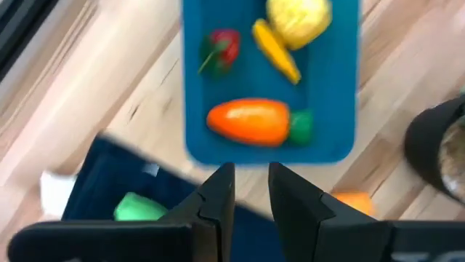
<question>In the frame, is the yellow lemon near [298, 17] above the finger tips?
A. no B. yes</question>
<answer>B</answer>
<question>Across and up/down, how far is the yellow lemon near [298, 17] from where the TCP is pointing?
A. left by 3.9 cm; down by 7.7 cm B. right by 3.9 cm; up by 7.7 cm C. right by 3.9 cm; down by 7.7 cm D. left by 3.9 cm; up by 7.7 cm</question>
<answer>B</answer>
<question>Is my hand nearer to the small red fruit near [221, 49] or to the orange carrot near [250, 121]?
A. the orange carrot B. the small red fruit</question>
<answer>A</answer>
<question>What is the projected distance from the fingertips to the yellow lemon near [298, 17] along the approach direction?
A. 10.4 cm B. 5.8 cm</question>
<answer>A</answer>
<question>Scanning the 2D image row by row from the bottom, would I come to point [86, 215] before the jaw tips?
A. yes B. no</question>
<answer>A</answer>
